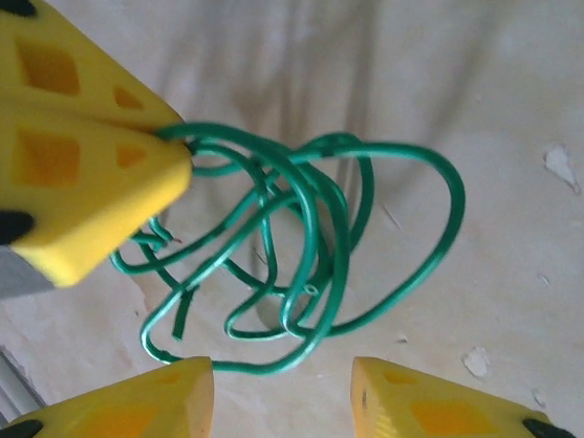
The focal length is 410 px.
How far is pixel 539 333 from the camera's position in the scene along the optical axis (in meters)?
0.104

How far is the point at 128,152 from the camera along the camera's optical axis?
0.078 metres

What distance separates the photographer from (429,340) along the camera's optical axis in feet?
0.376

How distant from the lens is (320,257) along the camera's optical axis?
117mm

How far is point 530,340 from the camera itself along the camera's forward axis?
10.5 centimetres

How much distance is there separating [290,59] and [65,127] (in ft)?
0.243

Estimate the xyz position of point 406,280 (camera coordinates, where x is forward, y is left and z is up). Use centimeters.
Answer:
(11.4, -3.1, -1.7)

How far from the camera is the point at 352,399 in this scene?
3.67 inches

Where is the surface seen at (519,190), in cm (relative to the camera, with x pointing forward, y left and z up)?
(10.4, -5.7, 0.7)

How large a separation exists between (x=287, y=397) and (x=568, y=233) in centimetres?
9.3

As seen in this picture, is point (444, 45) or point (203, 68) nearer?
point (444, 45)

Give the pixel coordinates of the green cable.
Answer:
(312,228)

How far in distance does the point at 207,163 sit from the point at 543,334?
0.357 feet

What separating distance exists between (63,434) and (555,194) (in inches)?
4.43

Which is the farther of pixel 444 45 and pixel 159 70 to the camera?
pixel 159 70

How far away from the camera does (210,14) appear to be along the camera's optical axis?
5.29 inches

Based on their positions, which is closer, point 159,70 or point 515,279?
point 515,279

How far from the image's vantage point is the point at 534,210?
0.103 meters
